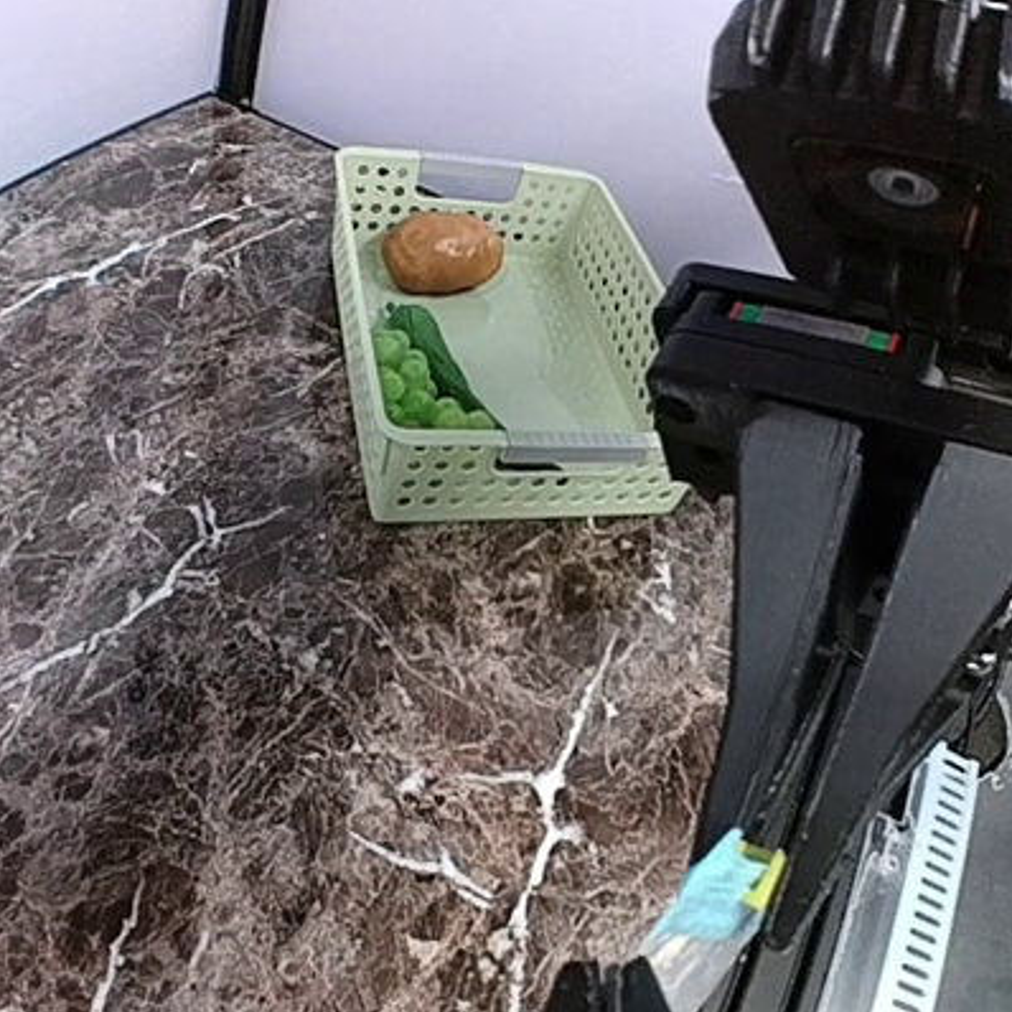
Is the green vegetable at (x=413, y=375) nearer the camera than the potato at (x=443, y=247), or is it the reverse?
the green vegetable

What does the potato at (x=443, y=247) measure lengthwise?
8.6 centimeters

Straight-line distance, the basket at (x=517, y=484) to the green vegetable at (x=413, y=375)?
8.8 centimeters

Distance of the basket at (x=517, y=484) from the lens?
47.6 centimeters

